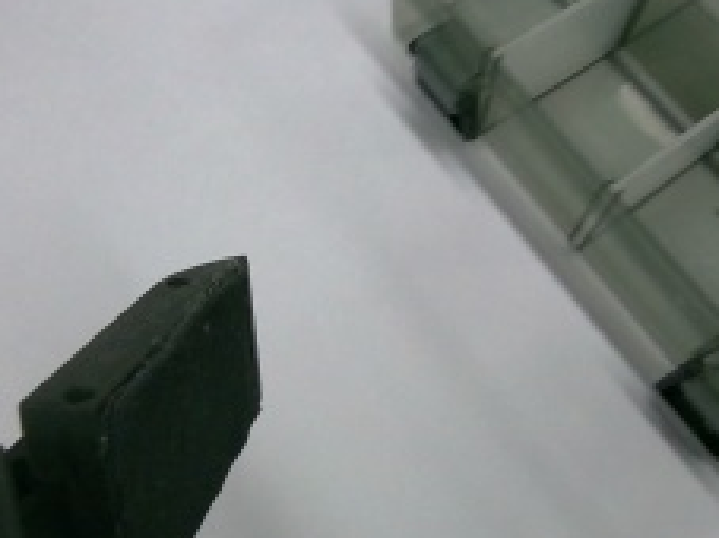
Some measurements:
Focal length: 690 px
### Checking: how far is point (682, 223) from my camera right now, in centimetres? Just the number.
20.0

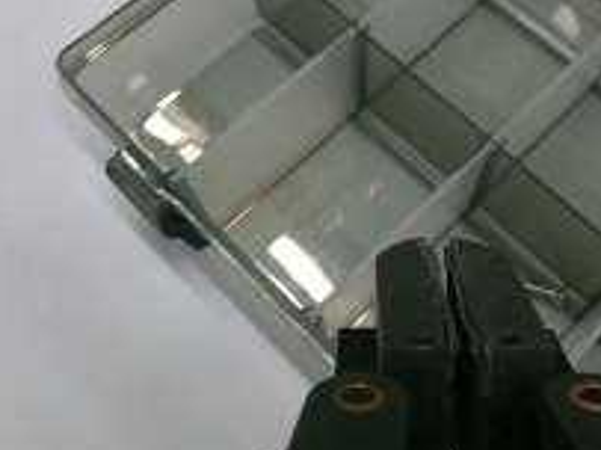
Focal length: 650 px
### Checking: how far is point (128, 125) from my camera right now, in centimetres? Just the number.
21.3

